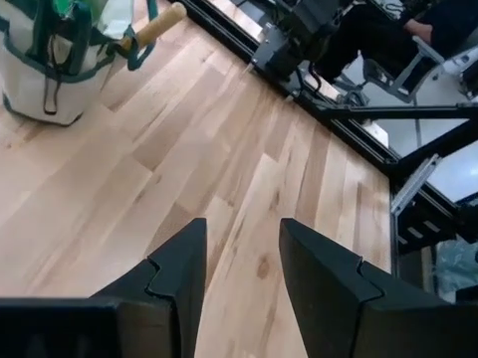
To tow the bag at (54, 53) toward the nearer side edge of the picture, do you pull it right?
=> no
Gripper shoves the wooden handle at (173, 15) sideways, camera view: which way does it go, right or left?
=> left
